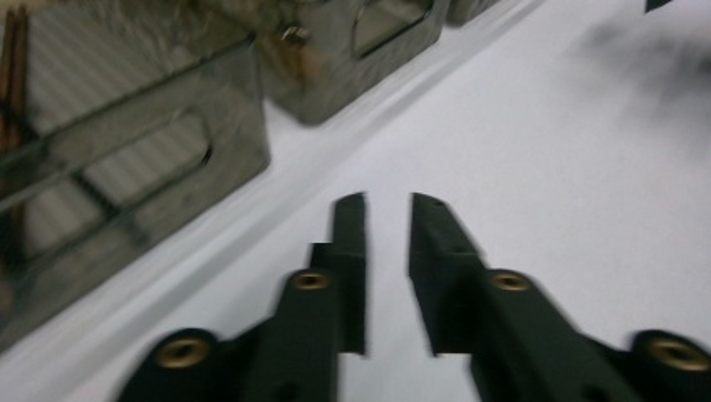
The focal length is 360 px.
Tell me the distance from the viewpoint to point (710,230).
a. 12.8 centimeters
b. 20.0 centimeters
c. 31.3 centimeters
b
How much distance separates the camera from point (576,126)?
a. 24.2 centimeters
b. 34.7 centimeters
a
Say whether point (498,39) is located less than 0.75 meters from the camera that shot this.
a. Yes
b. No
a
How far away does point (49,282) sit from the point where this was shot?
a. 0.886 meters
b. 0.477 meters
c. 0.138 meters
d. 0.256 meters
c
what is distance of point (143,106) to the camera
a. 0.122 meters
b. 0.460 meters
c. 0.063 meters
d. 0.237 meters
a
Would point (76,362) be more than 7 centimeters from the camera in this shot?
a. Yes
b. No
a
